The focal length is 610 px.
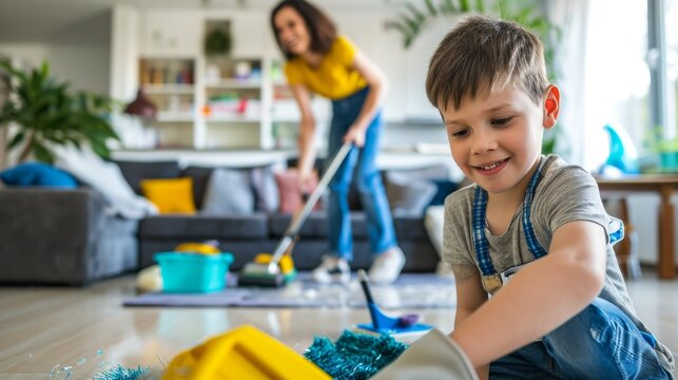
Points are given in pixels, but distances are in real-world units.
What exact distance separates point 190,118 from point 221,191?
2.65 m

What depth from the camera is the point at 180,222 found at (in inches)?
141

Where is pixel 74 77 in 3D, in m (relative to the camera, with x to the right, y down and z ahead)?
(-3.40, -1.44, 7.78)

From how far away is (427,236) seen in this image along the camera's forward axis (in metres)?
3.56

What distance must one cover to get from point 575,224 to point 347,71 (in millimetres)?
2133

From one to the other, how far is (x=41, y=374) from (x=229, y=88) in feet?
19.2

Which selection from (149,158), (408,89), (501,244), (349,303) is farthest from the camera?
(408,89)

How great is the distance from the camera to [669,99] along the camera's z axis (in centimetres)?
412

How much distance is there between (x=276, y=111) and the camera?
21.0 ft

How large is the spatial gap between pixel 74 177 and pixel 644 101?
3.81 metres

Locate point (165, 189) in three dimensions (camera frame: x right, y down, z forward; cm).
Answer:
(-120, 0, 418)

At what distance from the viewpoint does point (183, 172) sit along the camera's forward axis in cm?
442

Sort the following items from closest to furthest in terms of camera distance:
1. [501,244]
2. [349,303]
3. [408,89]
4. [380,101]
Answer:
1. [501,244]
2. [349,303]
3. [380,101]
4. [408,89]

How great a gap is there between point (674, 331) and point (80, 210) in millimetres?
2472

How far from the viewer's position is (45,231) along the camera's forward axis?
283 cm

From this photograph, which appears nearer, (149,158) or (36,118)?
(36,118)

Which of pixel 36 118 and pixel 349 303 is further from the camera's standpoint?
pixel 36 118

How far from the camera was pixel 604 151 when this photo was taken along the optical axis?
4496 mm

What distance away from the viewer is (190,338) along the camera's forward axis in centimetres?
149

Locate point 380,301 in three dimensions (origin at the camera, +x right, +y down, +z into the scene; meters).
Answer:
(0.15, 0.40, 2.20)

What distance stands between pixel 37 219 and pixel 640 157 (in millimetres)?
3906

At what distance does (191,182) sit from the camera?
4.30 m

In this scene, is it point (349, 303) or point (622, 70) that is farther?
point (622, 70)
